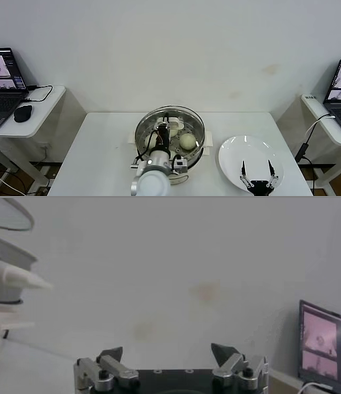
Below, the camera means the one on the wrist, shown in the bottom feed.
[INFO] foreground pick, pixel (330, 308) vs pixel (46, 214): pixel (46, 214)
[INFO] range the laptop near (332, 347) to pixel (261, 250): 0.404 m
[INFO] viewer distance to the laptop near (332, 347): 0.759 m
[INFO] pixel (234, 274) z distance from camera: 0.770 m
[INFO] sensor-to-pixel (85, 342) distance: 0.651 m
